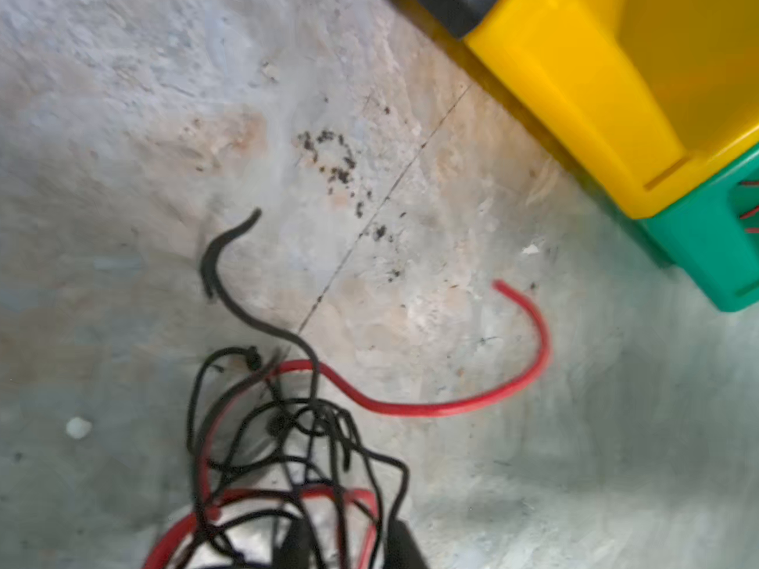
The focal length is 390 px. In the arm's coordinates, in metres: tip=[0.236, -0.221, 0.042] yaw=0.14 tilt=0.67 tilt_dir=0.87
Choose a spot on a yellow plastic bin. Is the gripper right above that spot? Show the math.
Yellow plastic bin: at (582, 74)
Going straight down, the gripper lands at: (285, 481)
Gap right in the image ≈ 0.090 m
Gap up in the image ≈ 0.123 m
Image right, in the arm's axes = (cos(yaw), sin(yaw)) = (cos(0.14), sin(0.14)) = (0.990, 0.140)
Image up, in the arm's axes = (-sin(yaw), cos(yaw)) = (-0.140, 0.990)
Move = gap right × image right + gap up × image up = 0.090 × (0.990, 0.140) + 0.123 × (-0.140, 0.990) = (0.072, 0.134) m
New position = tip + move = (0.236, -0.221) + (0.072, 0.134) = (0.308, -0.087) m
Length of the move = √(0.072² + 0.134²) = 0.152 m
Lined up (within 0.02 m)? 0.152 ≥ 0.02, so no
